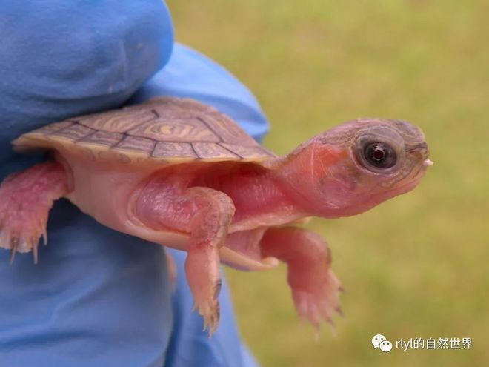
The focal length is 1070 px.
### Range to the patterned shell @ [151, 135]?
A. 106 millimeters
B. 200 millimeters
A

